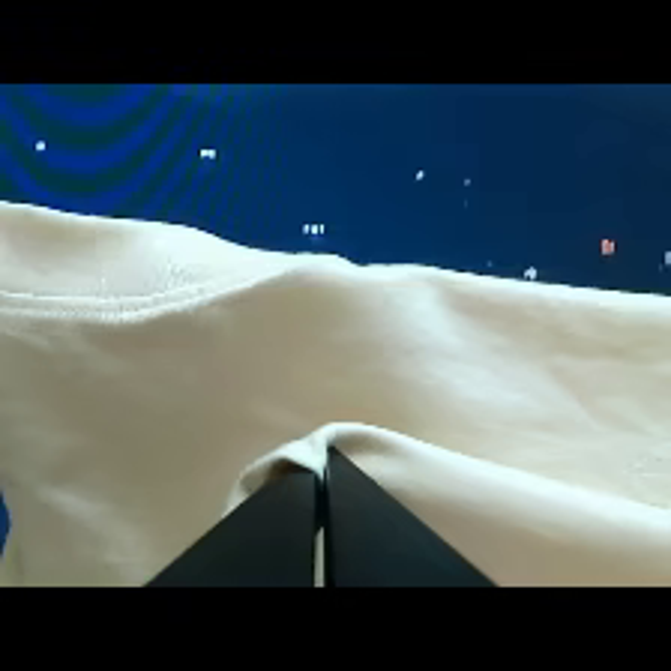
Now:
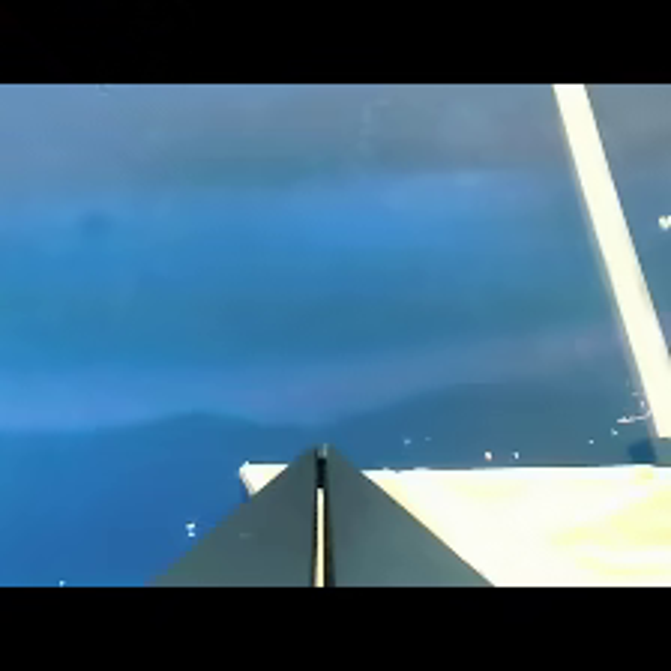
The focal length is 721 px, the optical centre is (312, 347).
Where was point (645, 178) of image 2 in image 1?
out of view
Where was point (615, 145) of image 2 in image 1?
out of view
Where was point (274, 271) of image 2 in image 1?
out of view
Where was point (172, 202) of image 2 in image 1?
out of view
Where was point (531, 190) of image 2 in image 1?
out of view
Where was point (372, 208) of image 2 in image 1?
out of view
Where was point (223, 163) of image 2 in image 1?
out of view
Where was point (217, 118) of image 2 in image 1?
out of view
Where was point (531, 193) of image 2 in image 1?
out of view
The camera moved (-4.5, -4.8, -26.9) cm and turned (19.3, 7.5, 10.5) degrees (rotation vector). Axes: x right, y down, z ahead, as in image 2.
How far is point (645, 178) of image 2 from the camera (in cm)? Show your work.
Match in image 1: out of view, so can't triangulate
Estimated depth: about 60.4 cm
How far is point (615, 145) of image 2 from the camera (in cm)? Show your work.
Match in image 1: out of view, so can't triangulate
Estimated depth: about 60.9 cm
